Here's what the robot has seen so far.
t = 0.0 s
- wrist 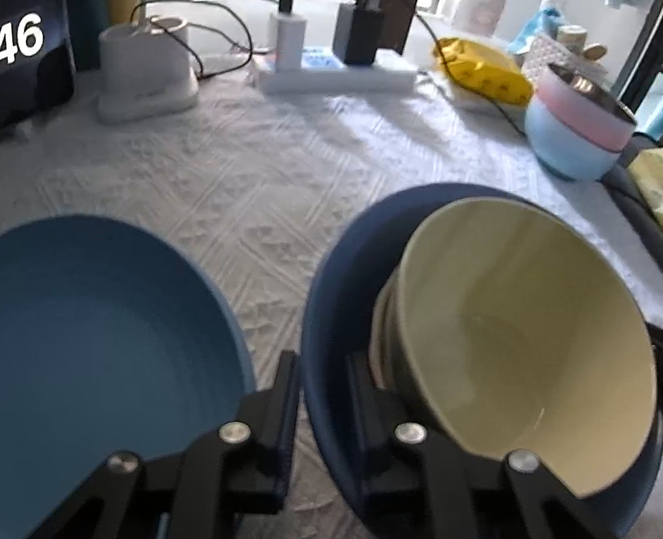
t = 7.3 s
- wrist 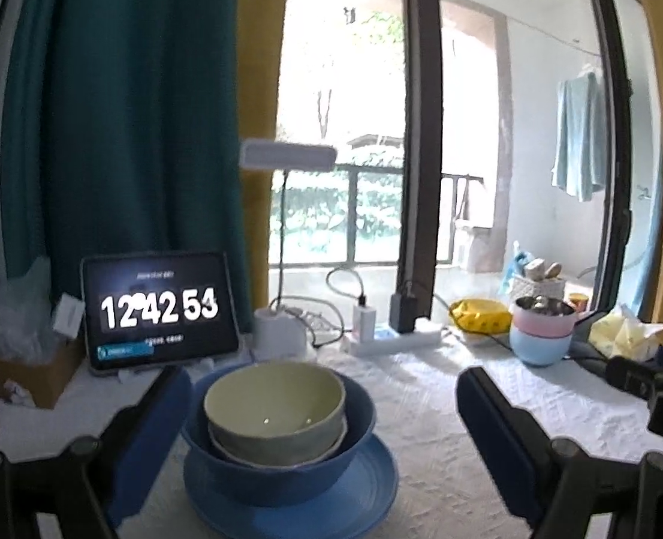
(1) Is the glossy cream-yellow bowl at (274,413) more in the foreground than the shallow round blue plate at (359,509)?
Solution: No.
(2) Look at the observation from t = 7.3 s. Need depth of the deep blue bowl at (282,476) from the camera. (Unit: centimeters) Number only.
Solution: 22.0
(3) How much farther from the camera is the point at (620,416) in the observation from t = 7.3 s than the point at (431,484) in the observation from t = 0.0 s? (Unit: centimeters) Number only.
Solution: 31.8
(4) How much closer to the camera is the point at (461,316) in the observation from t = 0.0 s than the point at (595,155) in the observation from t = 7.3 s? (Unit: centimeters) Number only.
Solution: 132.8
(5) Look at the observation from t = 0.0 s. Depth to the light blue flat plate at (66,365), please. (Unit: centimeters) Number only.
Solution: 14.6
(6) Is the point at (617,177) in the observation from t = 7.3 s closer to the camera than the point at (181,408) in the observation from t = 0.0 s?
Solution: No.
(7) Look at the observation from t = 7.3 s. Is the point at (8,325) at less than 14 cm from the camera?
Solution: No.
